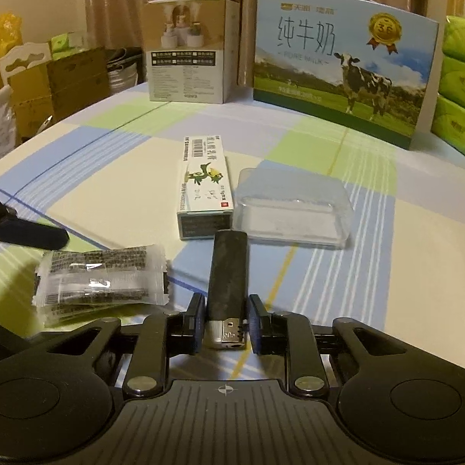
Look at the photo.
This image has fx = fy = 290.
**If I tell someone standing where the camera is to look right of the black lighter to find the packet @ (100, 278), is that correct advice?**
no

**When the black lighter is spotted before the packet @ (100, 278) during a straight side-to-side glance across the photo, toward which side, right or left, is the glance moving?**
left

